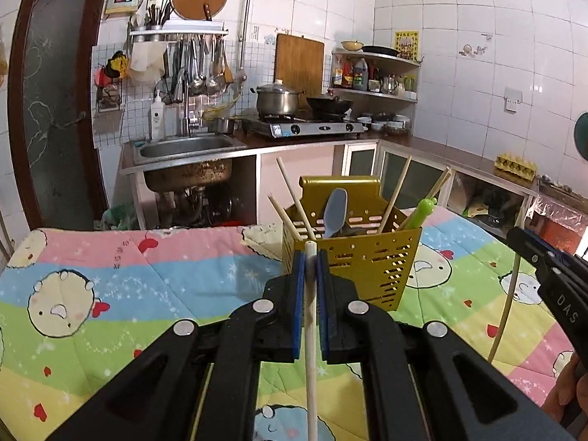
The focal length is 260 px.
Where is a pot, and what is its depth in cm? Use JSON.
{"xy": [277, 100], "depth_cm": 130.9}
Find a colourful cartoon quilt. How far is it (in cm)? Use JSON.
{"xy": [104, 287], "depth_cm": 26.7}
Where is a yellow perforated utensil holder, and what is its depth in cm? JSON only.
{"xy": [353, 258], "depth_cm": 26.0}
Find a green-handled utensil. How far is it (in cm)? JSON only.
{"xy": [420, 213], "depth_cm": 26.1}
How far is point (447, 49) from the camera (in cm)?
158.6
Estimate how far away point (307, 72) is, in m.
1.77
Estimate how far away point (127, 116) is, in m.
1.12
